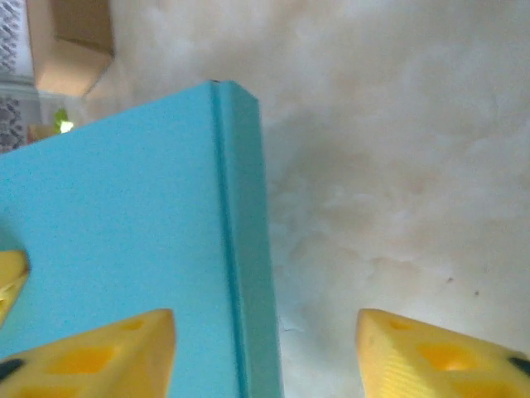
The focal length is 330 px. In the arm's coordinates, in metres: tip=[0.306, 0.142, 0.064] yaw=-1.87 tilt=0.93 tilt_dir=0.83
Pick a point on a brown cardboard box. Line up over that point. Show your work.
Brown cardboard box: pixel (70, 31)
Spot straight below the gripper: (371, 283)
Offset right in the image ≈ -0.289 m
Offset up in the image ≈ 0.173 m
Image right, in the arm's axes = (cos(yaw), sin(yaw)) = (cos(-1.87), sin(-1.87)) = (-0.295, -0.956)
Image up, in the arm's axes = (-sin(yaw), cos(yaw)) = (0.956, -0.295)
Move = offset right × image right + offset up × image up = -0.289 × (-0.295, -0.956) + 0.173 × (0.956, -0.295) = (0.251, 0.225) m
Target = tip + move = (0.306, 0.142) + (0.251, 0.225) = (0.557, 0.367) m
Distance to move = √(0.251² + 0.225²) = 0.337 m
Lined up to begin with (within 0.02 m)? 0.337 ≥ 0.02, so no
